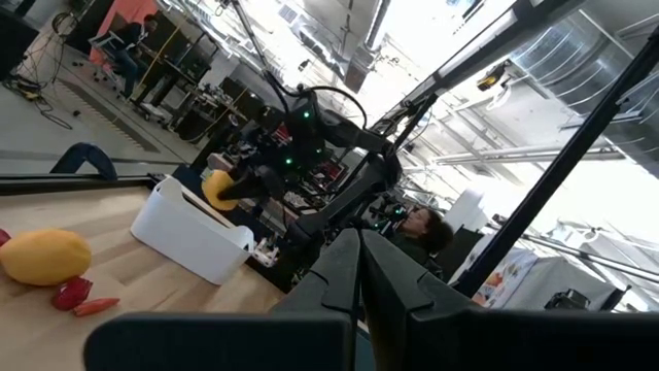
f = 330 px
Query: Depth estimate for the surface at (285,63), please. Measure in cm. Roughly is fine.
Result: 505
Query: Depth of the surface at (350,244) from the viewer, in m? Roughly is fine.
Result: 0.09
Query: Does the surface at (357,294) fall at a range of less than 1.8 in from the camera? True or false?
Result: False.
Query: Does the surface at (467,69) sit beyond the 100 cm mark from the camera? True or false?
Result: True.
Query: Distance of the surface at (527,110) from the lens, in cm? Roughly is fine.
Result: 351
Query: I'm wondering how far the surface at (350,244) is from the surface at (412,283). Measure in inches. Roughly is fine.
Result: 1
